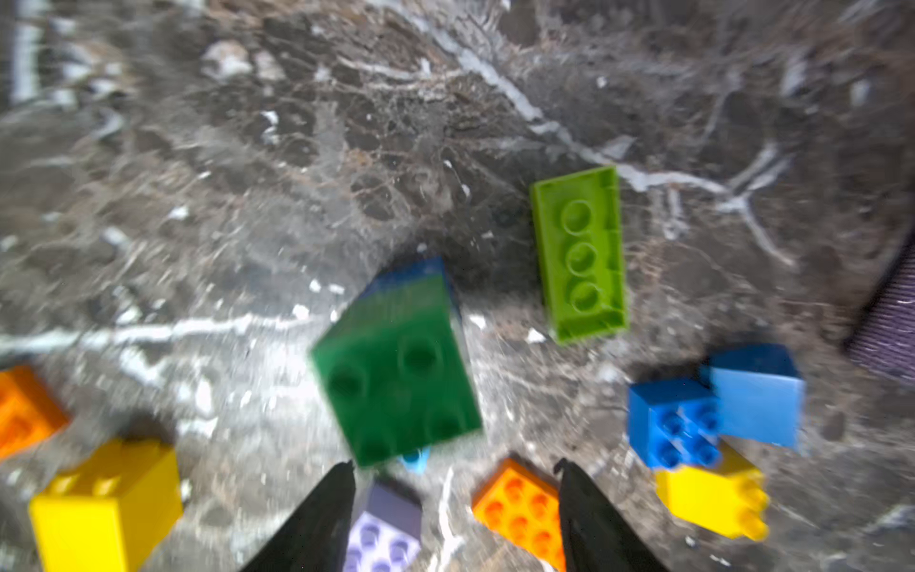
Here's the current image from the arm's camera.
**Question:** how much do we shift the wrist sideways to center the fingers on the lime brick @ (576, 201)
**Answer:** Roughly 2 in to the right.

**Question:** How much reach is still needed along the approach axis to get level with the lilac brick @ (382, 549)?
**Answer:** 1 in along the approach axis.

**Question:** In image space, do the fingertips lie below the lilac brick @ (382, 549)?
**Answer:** No.

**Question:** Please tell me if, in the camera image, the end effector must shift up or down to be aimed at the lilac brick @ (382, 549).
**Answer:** It's down.

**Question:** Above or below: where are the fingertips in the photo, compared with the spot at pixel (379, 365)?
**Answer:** The fingertips appear below the spot at pixel (379, 365) in the photo.

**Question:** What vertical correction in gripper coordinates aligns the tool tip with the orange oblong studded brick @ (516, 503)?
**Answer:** Shift 3 in down.

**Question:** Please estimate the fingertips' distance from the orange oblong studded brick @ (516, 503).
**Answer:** 3 in away.

